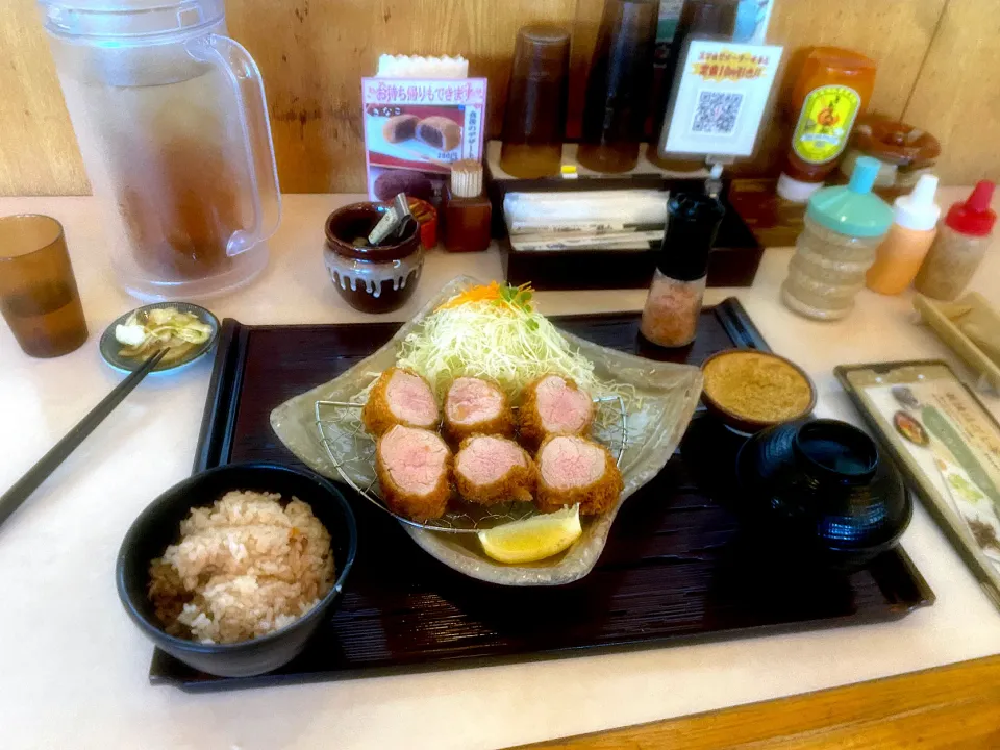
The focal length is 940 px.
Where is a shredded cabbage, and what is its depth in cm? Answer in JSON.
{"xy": [496, 348], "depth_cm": 64.1}
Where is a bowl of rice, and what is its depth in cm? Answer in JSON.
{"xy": [236, 566], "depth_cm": 49.2}
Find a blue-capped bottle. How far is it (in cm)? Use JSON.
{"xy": [838, 246], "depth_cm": 70.8}
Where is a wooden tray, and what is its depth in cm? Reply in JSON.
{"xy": [494, 625], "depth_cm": 51.7}
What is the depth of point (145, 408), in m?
0.623
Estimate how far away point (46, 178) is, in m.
0.788
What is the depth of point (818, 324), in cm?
74.6
